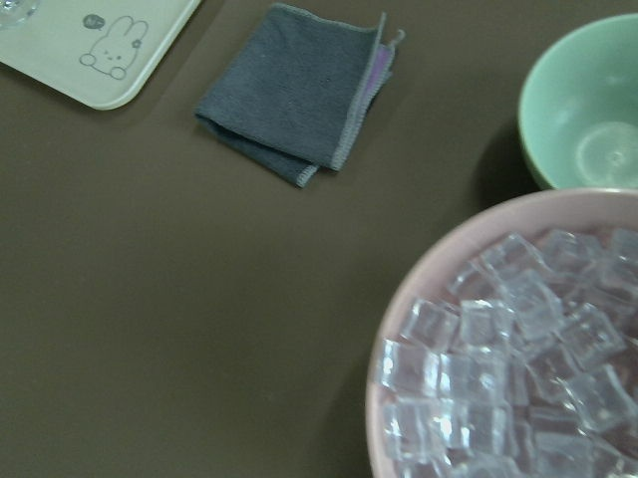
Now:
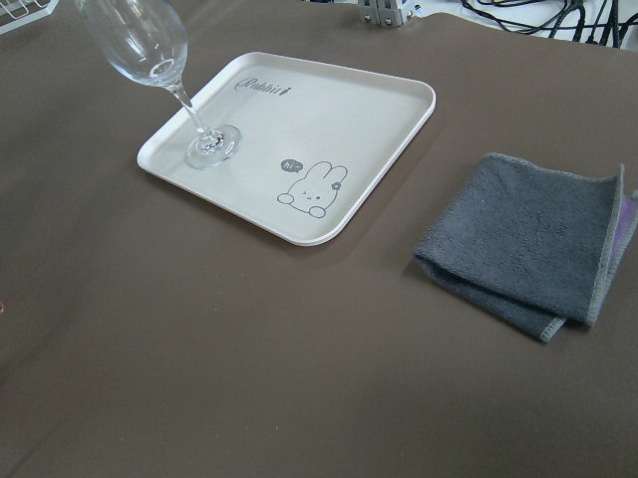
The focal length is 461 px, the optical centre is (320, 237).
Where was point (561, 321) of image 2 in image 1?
[314, 168]
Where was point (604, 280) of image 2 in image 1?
[350, 128]
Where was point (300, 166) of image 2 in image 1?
[102, 22]
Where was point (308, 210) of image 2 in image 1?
[109, 72]
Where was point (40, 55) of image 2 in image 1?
out of view
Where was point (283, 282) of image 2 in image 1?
[86, 147]
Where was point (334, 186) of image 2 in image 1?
[134, 44]
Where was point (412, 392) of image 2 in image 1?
[192, 238]
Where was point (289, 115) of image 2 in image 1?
out of view
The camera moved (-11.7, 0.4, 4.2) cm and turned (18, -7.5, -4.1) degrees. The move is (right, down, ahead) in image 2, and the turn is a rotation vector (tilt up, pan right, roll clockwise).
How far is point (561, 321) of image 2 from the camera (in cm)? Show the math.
In image 1: (314, 168)
Lens distortion: small
Without the rotation = (314, 168) rotated by (-18, 7.5, 4.1) degrees = (375, 316)
Parallax in x = 375 − 561 = -186 px
Pixels from centre = 375 − 320 = 55 px
Depth = (focal length × move right − pixels from centre × move ahead) ÷ parallax = (461 × (-11.7) − 55 × 4.2) ÷ (-186) = (-5393.7 − 231) ÷ (-186) = -5624.7 ÷ (-186) = 30.2 cm
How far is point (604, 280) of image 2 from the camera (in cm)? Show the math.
In image 1: (350, 128)
Lens distortion: small
Without the rotation = (350, 128) rotated by (-18, 7.5, 4.1) degrees = (413, 279)
Parallax in x = 413 − 604 = -191 px
Pixels from centre = 413 − 320 = 93 px
Depth = (focal length × move right − pixels from centre × move ahead) ÷ parallax = (461 × (-11.7) − 93 × 4.2) ÷ (-191) = (-5393.7 − 390.6) ÷ (-191) = -5784.3 ÷ (-191) = 30.3 cm
